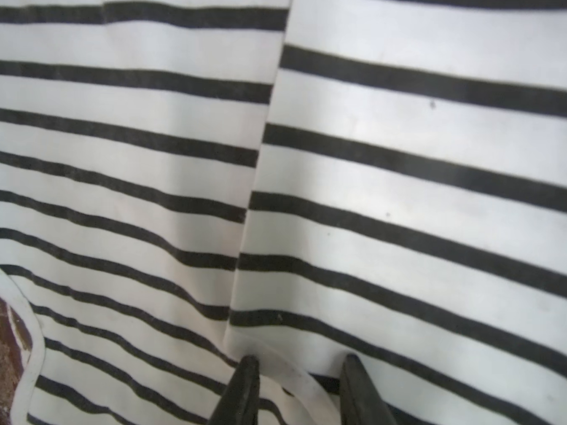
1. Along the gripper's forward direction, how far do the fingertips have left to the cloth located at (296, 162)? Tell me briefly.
1.7 cm.
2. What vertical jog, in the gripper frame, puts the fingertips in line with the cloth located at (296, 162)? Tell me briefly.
6.2 cm up in the wrist view.
